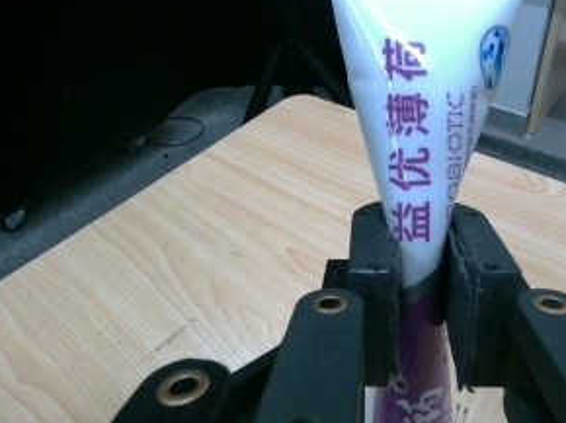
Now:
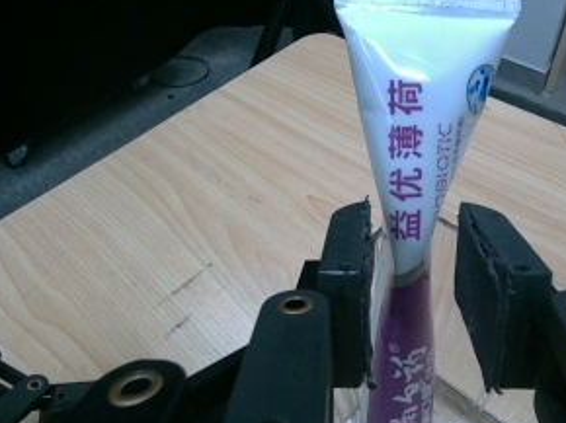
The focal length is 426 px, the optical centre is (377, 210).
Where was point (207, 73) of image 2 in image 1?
[201, 131]
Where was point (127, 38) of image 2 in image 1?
[124, 102]
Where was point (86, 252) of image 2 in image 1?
[74, 313]
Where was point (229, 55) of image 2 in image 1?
[222, 114]
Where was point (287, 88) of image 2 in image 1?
[269, 147]
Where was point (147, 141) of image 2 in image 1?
[136, 203]
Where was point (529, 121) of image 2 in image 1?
[496, 167]
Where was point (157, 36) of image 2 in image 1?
[152, 99]
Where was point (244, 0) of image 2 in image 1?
[236, 63]
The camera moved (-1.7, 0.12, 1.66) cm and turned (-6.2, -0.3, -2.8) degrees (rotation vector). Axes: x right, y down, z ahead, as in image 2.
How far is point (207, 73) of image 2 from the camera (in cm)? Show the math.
In image 1: (201, 131)
Lens distortion: small
Without the rotation = (201, 131) rotated by (6.2, 0.3, 2.8) degrees = (204, 74)
Shift in x = 204 - 207 = -3 px, too small to triangulate
Estimated depth ≈ 146.7 cm
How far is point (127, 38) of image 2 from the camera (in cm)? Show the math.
In image 1: (124, 102)
Lens distortion: small
Without the rotation = (124, 102) rotated by (6.2, 0.3, 2.8) degrees = (125, 39)
Shift in x = 125 - 127 = -2 px, too small to triangulate
Estimated depth ≈ 123.9 cm
